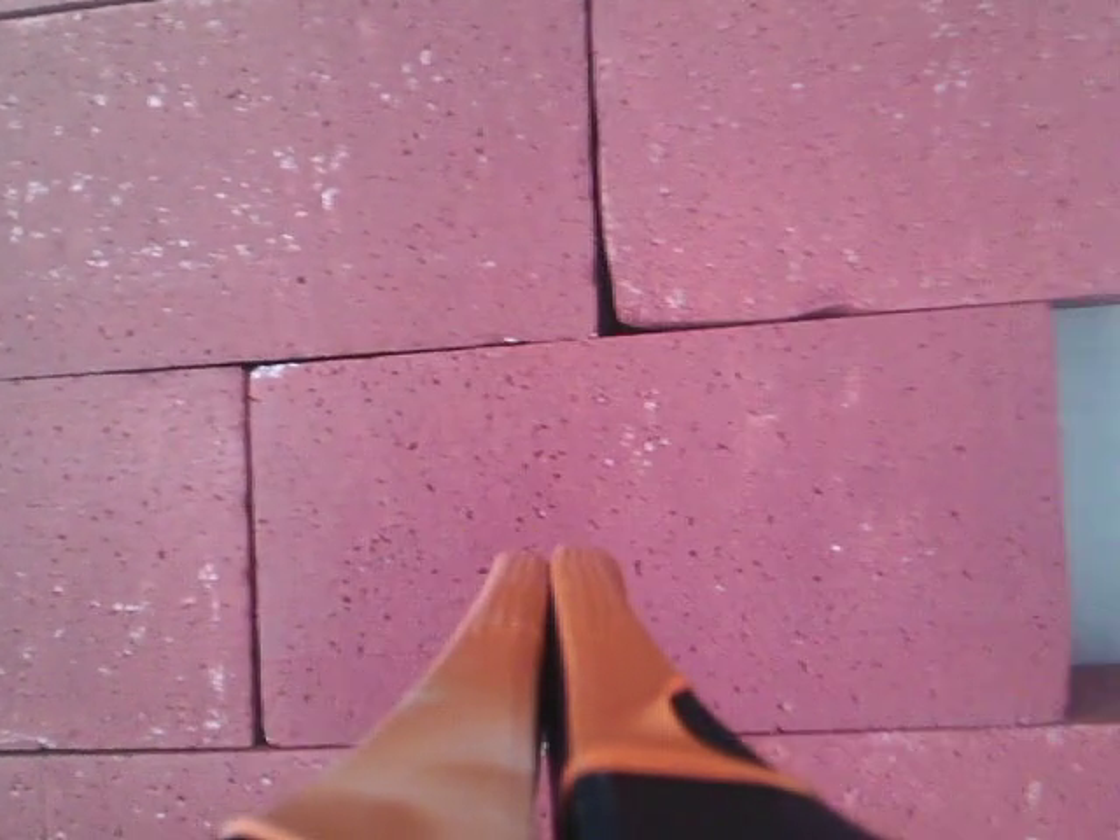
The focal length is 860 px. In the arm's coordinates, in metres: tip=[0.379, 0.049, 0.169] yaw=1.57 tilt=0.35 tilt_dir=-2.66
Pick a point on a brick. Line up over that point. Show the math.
Brick: at (665, 525)
Where the gripper would land: (623, 468)
Offset right in the image ≈ 0.013 m
Offset up in the image ≈ -0.016 m
Image right, in the arm's axes = (cos(yaw), sin(yaw)) = (cos(1.57), sin(1.57)) = (0.001, 1.000)
Image up, in the arm's axes = (-sin(yaw), cos(yaw)) = (-1.000, 0.001)
Move = offset right × image right + offset up × image up = 0.013 × (0.001, 1.000) + (-0.016) × (-1.000, 0.001) = (0.016, 0.013) m
Goal = tip + move = (0.379, 0.049) + (0.016, 0.013) = (0.395, 0.062) m
Length of the move = √(0.016² + 0.013²) = 0.021 m
Lined up before the move (within 0.02 m)? 0.021 ≥ 0.02, so no
